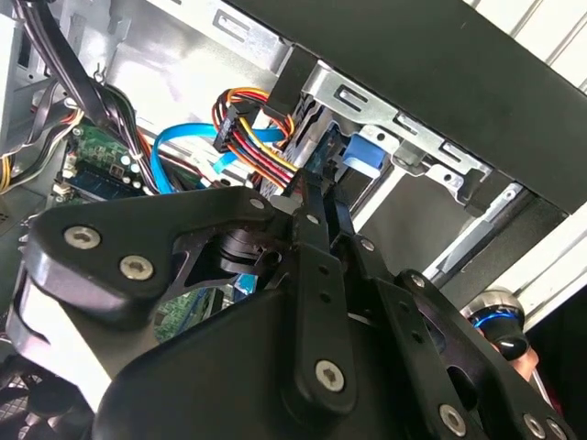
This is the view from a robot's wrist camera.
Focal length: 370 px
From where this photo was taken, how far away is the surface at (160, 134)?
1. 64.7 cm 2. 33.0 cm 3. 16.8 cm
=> 3.
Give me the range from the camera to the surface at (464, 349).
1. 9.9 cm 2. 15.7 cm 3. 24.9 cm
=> 1.
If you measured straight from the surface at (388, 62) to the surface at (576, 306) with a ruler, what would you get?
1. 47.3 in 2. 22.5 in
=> 2.
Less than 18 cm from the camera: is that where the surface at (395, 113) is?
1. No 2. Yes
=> 2.
